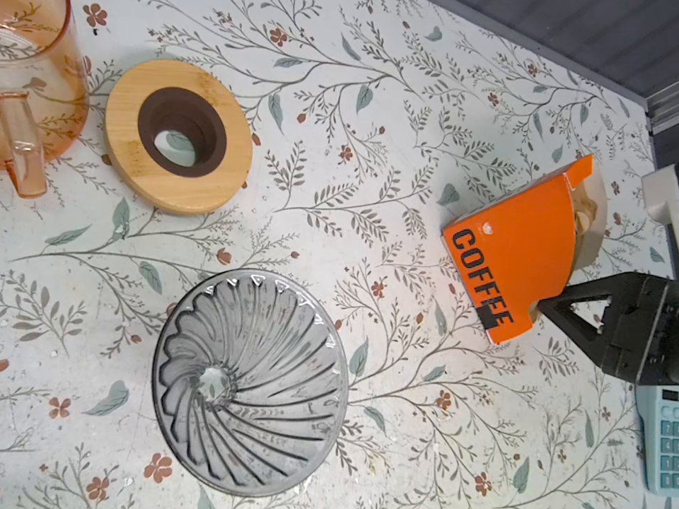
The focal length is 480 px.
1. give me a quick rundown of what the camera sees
A table surface with a floral and leaf pattern holds a clear ribbed dripper, a wooden ring with a dark center, and part of an amber glass vessel. On the right, a black gripper finger is at an orange box labeled COFFEE. Part of a light blue keypad device shows at the right edge.
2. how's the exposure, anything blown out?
Bright overall, some washed-out patches on the tabletop
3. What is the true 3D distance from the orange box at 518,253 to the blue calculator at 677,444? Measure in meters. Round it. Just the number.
0.32
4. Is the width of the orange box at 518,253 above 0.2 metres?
no
